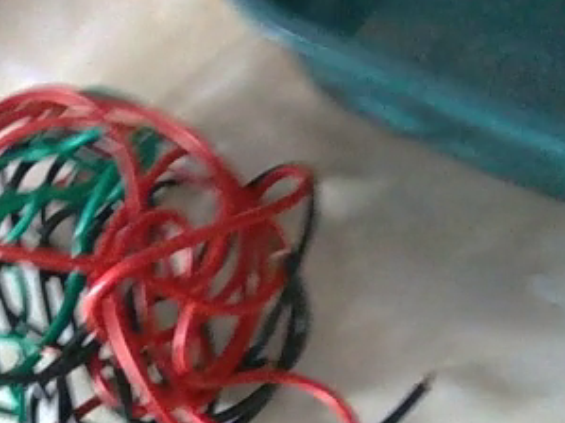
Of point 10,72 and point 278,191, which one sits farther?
point 10,72

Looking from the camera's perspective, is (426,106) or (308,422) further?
(308,422)

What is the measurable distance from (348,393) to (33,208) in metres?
0.10

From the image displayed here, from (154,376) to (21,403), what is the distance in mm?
64

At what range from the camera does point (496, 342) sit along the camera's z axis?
0.671 feet

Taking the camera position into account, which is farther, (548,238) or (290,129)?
(290,129)

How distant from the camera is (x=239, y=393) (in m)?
0.21

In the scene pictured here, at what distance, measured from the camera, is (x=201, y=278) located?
0.18 metres

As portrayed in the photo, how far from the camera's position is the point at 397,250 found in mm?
220

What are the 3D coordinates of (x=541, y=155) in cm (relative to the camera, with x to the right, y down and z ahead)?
(5.4, -1.2, 16.7)

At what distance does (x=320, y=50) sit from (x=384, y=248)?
0.230 ft

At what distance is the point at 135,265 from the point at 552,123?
8.9cm

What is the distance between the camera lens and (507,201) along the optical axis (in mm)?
217

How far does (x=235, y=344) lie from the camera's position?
198 millimetres

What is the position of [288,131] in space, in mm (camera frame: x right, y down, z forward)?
(1, -26, 242)

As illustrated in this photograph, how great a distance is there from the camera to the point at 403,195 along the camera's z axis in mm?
225

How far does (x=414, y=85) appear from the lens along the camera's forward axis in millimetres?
165
